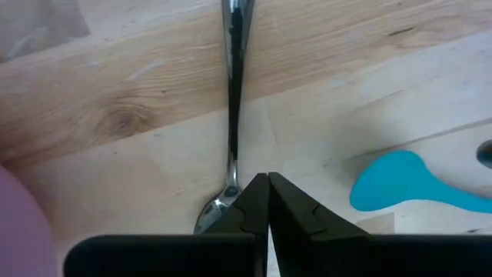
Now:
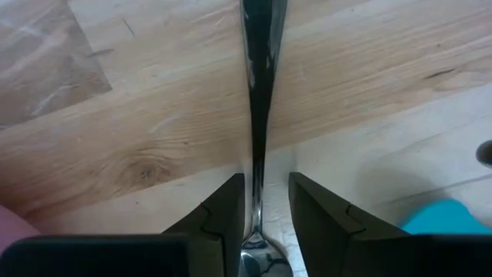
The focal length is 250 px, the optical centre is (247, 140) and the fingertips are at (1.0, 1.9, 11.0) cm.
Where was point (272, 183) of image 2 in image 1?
[246, 135]
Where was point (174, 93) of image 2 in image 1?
[153, 40]
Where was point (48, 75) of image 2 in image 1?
[24, 15]
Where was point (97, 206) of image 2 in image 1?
[74, 156]
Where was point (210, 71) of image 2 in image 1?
[189, 19]
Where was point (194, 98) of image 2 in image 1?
[173, 45]
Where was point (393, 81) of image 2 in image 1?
[360, 36]
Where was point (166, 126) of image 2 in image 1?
[144, 74]
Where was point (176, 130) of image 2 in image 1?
[155, 78]
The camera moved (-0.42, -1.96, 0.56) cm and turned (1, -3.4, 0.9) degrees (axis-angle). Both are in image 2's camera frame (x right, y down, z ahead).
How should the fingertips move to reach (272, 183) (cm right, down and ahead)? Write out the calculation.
Same point in image 1: (246, 135)
Lens distortion: small
Corrected for the turn = (246, 135) rotated by (-1, 3.4, -0.9) degrees = (261, 139)
Disparity in y = 139 - 183 = -44 px
Pixels from centre = 139 - 140 = -1 px
Depth = (focal length * move down - pixels from centre * move ahead) / disparity = (250 * (-1.96) - (-1) * 0.56) / (-44) = (-490 - (-0.56)) / (-44) = -489.44 / (-44) = 11.1 cm
Right of the camera = (x - centre x) * depth / focal length = (272 - 247) * 11.1 / 250 = 1.1 cm
Down from the camera = (y - centre y) * depth / focal length = (183 - 140) * 11.1 / 250 = 1.9 cm
Offset = (right, down, depth) - fingertips = (1.1, 1.9, 11.1) - (1.0, 1.9, 11.0) = (0.1, 0.0, 0.1) cm
Is that point where the fingertips would close? yes
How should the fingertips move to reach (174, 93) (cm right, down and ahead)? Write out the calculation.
Same point in image 1: (153, 40)
Lens distortion: small
Corrected for the turn = (153, 40) rotated by (-1, 3.4, -0.9) degrees = (169, 48)
Disparity in y = 48 - 93 = -45 px
Pixels from centre = 48 - 140 = -92 px
Depth = (focal length * move down - pixels from centre * move ahead) / disparity = (250 * (-1.96) - (-92) * 0.56) / (-45) = (-490 - (-51.52)) / (-45) = -438.48 / (-45) = 9.7 cm
Right of the camera = (x - centre x) * depth / focal length = (174 - 247) * 9.7 / 250 = -2.8 cm
Down from the camera = (y - centre y) * depth / focal length = (93 - 140) * 9.7 / 250 = -1.8 cm
Offset = (right, down, depth) - fingertips = (-2.8, -1.8, 9.7) - (1.0, 1.9, 11.0) = (-3.8, -3.7, -1.3) cm
Is that point where the fingertips would close? no
